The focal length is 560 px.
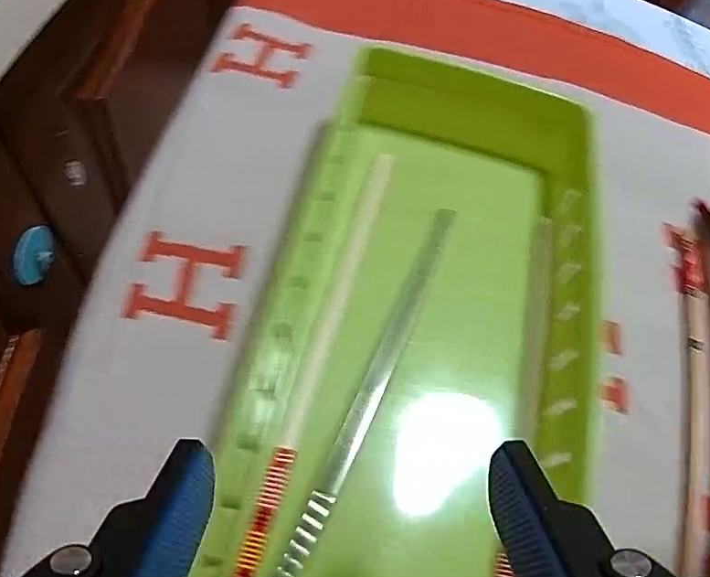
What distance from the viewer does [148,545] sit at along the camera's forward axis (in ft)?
0.259

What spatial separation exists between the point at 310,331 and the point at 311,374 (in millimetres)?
18

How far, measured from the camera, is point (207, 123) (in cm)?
27.4

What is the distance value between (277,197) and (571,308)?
0.139 metres

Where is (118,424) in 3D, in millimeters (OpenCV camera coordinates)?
(-91, 52, 198)

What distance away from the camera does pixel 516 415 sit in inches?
8.60

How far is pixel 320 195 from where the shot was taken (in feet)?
0.721

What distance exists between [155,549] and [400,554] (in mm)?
130

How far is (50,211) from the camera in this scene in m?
0.320

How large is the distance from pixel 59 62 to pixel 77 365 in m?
0.198

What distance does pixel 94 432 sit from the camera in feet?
0.642

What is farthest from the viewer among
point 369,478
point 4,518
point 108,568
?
point 4,518

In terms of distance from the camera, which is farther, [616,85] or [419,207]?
[616,85]

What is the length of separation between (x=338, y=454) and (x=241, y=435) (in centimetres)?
4.5

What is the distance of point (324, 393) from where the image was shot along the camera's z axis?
0.214 meters

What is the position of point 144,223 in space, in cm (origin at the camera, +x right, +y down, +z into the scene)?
(-9.5, -3.0, 24.3)

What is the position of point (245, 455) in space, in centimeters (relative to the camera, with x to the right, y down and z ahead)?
(-3.6, 5.5, 17.9)

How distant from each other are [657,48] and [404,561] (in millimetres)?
429

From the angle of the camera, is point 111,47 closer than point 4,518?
No

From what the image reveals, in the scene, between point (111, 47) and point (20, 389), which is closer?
point (20, 389)

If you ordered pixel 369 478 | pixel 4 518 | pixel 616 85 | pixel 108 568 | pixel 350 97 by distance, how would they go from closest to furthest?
pixel 108 568
pixel 369 478
pixel 350 97
pixel 4 518
pixel 616 85

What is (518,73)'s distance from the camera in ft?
1.074

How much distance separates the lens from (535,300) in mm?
243
